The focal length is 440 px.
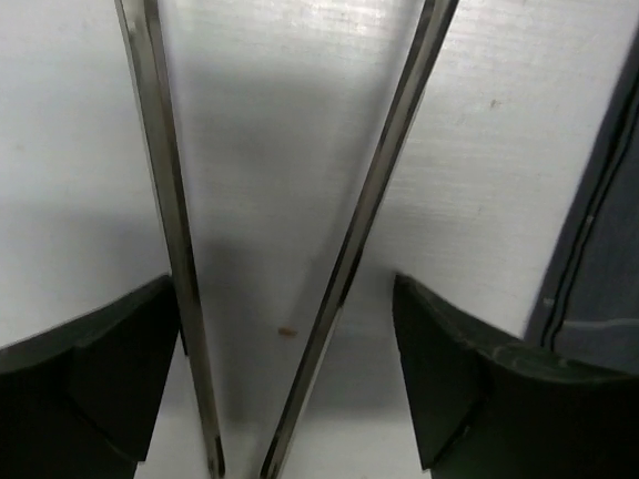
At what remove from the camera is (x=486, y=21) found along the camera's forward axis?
0.400 ft

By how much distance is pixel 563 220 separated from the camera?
0.143 m

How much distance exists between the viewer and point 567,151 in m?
0.136

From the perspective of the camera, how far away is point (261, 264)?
14.7 centimetres

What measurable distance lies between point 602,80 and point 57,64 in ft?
0.521

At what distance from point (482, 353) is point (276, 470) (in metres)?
0.133

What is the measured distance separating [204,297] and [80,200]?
2.03 inches

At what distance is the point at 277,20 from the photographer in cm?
12.0

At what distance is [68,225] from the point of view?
14.0 cm

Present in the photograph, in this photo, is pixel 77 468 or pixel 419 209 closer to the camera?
pixel 77 468

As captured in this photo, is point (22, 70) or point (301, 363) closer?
point (22, 70)

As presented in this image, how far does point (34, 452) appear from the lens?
0.225 ft

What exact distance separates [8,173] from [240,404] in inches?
4.50

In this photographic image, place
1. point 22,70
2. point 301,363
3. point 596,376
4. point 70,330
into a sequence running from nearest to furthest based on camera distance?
point 596,376
point 70,330
point 22,70
point 301,363

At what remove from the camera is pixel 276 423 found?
0.172 m

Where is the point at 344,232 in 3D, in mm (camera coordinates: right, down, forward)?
(8, -2, 144)

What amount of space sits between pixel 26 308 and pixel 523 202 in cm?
17.4

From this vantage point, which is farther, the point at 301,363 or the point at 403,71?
the point at 301,363

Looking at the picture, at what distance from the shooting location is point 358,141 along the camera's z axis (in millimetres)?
133

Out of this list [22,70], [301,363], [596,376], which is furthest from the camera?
[301,363]

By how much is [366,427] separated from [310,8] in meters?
0.149

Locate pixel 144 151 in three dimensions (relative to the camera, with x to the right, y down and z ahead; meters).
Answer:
(-0.054, -0.027, 0.132)

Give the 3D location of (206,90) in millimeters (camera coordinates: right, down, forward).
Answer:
(-33, -44, 126)
